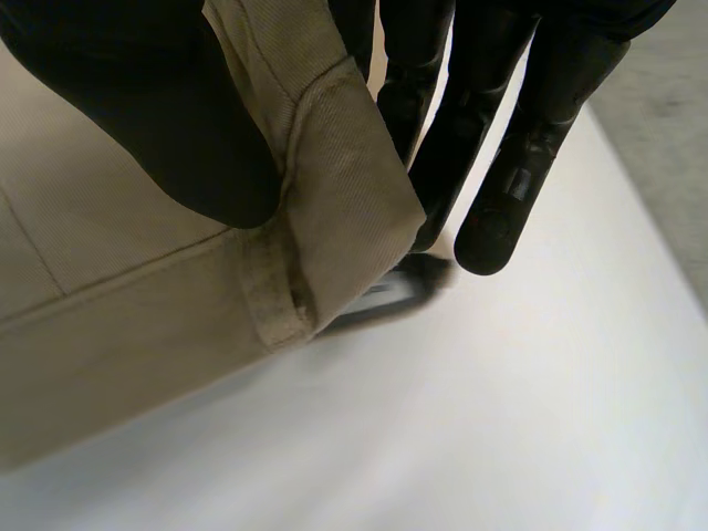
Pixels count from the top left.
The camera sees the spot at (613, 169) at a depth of 0.553 m.
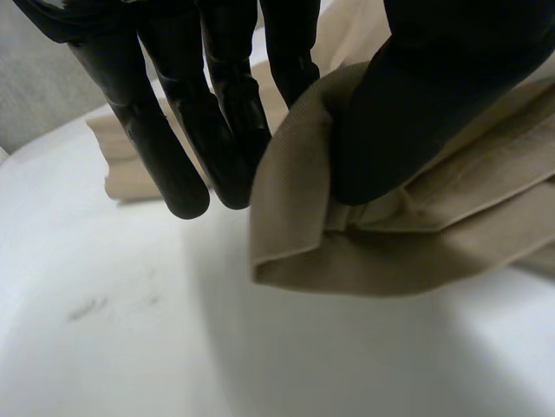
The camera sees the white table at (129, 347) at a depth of 0.191 m.
